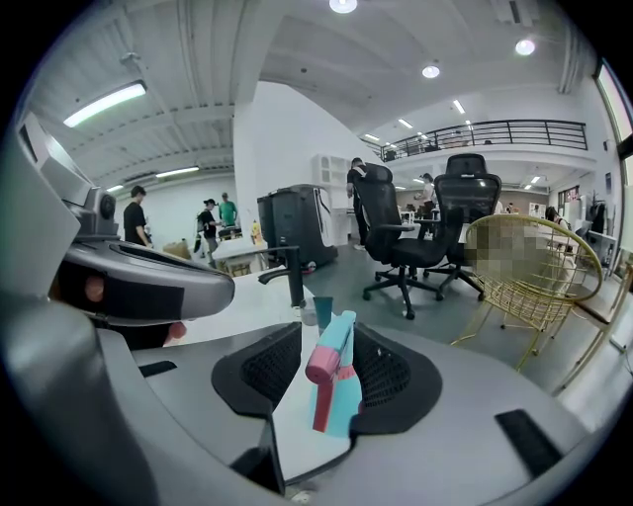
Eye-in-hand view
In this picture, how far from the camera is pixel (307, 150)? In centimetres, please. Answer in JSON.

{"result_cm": 244.7}

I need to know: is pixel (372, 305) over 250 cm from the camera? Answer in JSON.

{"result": false}

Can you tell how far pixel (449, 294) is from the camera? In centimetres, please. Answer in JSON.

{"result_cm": 103.5}

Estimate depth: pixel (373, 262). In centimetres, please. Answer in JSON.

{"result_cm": 194.4}

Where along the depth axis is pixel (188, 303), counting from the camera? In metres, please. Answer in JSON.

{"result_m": 0.061}

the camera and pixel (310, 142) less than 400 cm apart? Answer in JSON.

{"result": true}

